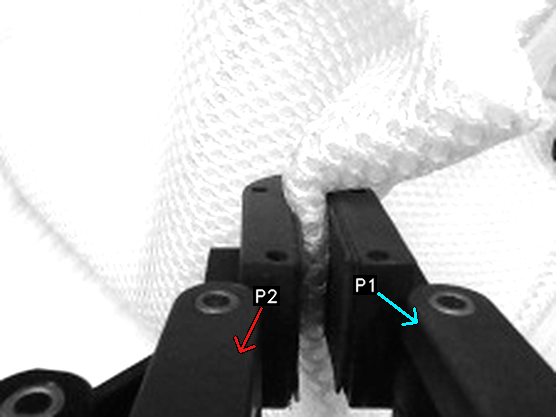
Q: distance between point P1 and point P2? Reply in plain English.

23 mm

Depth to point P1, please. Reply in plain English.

69 mm.

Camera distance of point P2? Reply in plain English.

Its depth is about 63 mm.

